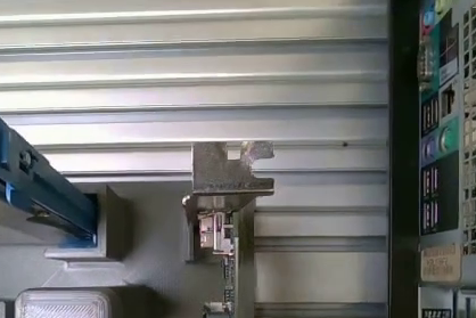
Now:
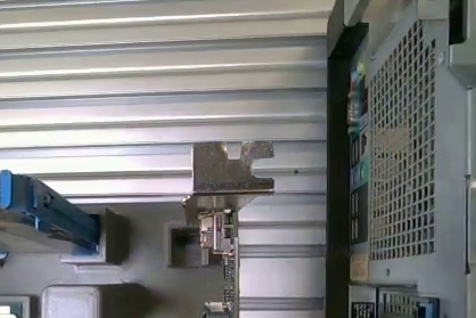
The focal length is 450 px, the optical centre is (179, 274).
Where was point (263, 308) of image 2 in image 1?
[305, 316]
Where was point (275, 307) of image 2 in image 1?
[319, 314]
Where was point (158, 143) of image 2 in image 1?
[171, 107]
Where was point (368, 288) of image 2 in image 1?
[443, 292]
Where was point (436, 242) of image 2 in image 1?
out of view
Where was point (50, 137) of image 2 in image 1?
[33, 99]
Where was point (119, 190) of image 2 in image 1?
[120, 167]
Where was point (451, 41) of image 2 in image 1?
out of view
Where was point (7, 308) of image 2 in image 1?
out of view
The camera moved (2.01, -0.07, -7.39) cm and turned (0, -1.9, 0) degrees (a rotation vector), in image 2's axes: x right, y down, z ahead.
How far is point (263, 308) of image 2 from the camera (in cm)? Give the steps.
Match in image 1: (305, 316)
Lens distortion: small
Without the rotation = (305, 316) rotated by (0, 1.9, 0) degrees = (321, 316)
Disparity in x = 321 - 263 = 58 px
Pixels from centre = 321 - 179 = 142 px
Depth = (focal length · move right - pixels from centre · move ahead) / disparity = (450 · 2.01 - 142 · (-7.39)) / 58 = (904.5 - (-1049.38)) / 58 = 1953.88 / 58 = 33.7 cm
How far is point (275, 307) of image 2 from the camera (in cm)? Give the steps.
Match in image 1: (319, 314)
Lens distortion: small
Without the rotation = (319, 314) rotated by (0, 1.9, 0) degrees = (336, 314)
Disparity in x = 336 - 275 = 61 px
Pixels from centre = 336 - 179 = 157 px
Depth = (focal length · move right - pixels from centre · move ahead) / disparity = (450 · 2.01 - 157 · (-7.39)) / 61 = (904.5 - (-1160.23)) / 61 = 2064.73 / 61 = 33.8 cm
